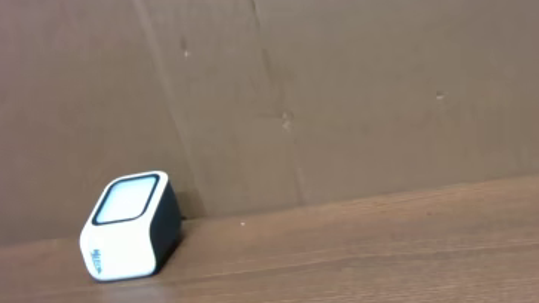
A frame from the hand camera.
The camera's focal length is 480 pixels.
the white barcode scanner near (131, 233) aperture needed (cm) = 11.5
